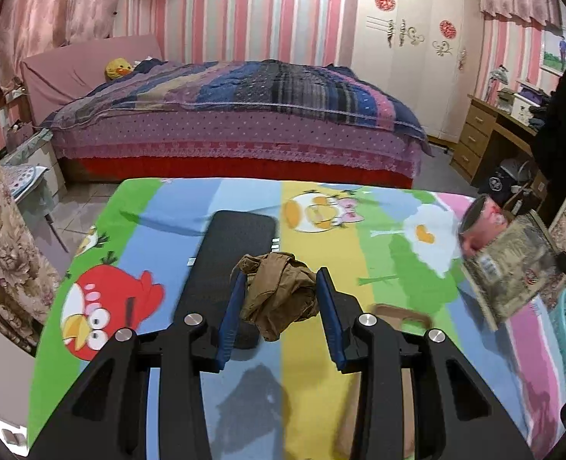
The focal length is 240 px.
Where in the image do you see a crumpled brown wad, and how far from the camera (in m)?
(279, 293), 0.109 m

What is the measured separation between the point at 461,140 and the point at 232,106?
205.9 centimetres

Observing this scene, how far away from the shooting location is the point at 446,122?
2.01 metres

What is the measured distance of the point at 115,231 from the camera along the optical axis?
0.850 feet

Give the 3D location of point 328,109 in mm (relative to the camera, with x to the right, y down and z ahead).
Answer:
(182, -475, 846)

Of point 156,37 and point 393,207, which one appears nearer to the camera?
point 393,207

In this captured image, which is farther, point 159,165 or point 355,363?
point 159,165

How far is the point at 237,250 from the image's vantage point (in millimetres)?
239

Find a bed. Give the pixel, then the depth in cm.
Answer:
[233,126], 89.2 cm

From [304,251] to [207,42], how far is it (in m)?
2.98

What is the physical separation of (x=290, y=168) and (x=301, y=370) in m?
0.92

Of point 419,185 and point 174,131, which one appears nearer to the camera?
point 174,131

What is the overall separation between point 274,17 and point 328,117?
7.143 feet

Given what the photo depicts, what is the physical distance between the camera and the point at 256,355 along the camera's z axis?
0.18m

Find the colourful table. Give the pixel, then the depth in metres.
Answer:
(317,356), 0.181 metres

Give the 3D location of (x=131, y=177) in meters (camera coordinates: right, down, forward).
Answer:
(-0.799, -0.266, 1.042)

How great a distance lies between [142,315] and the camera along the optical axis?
0.621ft

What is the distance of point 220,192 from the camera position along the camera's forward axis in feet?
1.07

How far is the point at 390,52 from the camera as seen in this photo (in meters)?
1.62

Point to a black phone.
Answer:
(233, 257)

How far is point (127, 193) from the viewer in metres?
0.31
